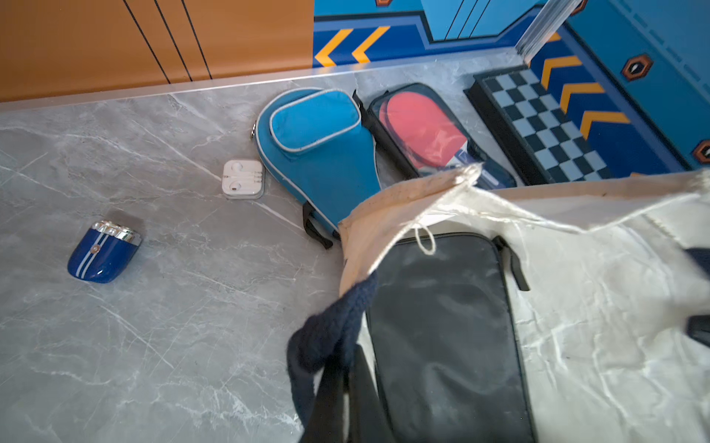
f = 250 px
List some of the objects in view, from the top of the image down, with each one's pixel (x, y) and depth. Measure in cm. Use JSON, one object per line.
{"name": "red table tennis paddle", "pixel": [425, 130], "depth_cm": 45.9}
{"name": "blue paddle case", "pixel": [314, 141], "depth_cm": 39.0}
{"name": "checkered chess board", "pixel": [558, 145], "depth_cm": 49.1}

